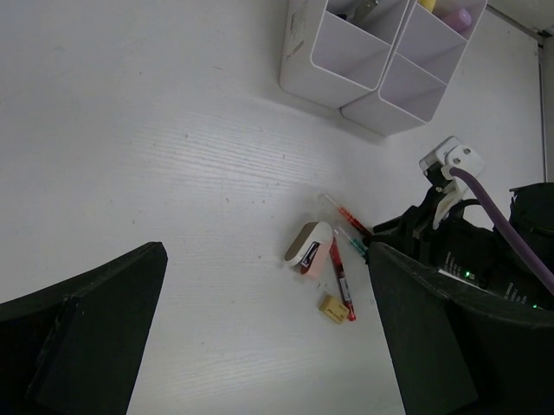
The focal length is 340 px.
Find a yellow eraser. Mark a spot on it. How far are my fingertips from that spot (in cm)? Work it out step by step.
Where the fingertips would meet: at (266, 249), depth ≈ 14.9 cm
Yellow eraser: at (331, 307), depth ≈ 41.0 cm
Ahead = object depth − fingertip depth = 41.0 − 14.9 = 26.1 cm
Right of the fingertips ≈ 6.9 cm
Down from the fingertips ≈ 9.9 cm
Straight-line distance = √(ahead² + right² + down²) = √(26.1² + 6.9² + 9.9²) = 28.8 cm
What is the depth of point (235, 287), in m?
0.367
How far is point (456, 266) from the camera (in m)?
0.336
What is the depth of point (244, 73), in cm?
39.0
